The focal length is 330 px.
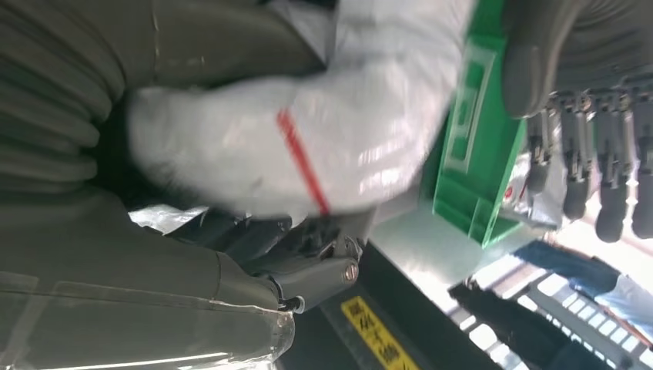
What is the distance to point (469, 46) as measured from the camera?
1.498 feet

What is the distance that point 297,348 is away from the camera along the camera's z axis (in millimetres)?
274

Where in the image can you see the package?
[323,131]

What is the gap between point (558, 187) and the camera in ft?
1.720
